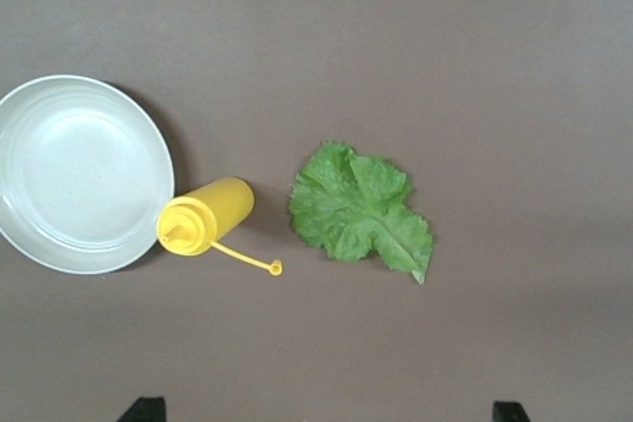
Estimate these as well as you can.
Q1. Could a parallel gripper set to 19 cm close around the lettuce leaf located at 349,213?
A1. yes

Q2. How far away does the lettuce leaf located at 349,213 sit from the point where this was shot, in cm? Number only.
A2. 56.0

